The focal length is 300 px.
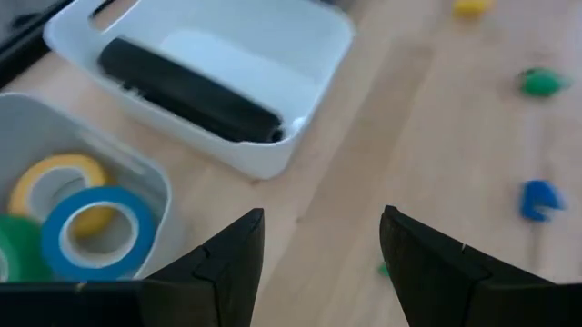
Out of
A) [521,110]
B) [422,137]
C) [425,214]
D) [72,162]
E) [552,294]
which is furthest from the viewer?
[521,110]

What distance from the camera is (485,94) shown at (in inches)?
12.59

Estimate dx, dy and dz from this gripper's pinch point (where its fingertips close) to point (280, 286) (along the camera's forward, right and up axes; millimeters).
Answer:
(113, -20, -72)

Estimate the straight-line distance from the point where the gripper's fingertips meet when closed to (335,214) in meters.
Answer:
0.144

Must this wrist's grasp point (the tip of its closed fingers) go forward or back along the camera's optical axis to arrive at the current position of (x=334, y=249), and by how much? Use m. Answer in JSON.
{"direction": "forward", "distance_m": 0.128}

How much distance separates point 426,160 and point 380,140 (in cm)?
4.7

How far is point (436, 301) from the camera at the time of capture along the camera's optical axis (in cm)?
7.1

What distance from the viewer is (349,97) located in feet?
0.992

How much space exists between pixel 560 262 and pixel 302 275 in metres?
0.222

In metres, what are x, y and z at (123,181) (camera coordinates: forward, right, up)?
(0.233, -0.135, -0.011)

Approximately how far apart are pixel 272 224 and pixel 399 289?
160 millimetres

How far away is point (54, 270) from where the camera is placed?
17.7cm

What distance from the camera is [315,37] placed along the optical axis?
259 mm

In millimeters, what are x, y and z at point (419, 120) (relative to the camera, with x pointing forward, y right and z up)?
(298, 128, 47)

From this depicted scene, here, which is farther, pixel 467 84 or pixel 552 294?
pixel 467 84

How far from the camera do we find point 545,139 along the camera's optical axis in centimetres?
30.2

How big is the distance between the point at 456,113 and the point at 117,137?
1.092 ft

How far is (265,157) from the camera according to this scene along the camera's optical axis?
0.685 feet

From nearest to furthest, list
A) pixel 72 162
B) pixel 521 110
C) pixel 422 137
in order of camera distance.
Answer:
pixel 72 162 < pixel 422 137 < pixel 521 110

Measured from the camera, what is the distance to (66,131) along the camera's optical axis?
0.202 m

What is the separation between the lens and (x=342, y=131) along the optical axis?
285 mm

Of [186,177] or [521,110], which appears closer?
[186,177]

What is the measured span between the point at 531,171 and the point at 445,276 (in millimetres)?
294

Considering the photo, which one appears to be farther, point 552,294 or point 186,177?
point 186,177

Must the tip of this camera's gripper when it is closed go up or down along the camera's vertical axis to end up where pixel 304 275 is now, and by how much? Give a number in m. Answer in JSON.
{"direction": "down", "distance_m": 0.065}

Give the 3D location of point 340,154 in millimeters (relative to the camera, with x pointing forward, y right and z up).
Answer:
(274, 44, 11)
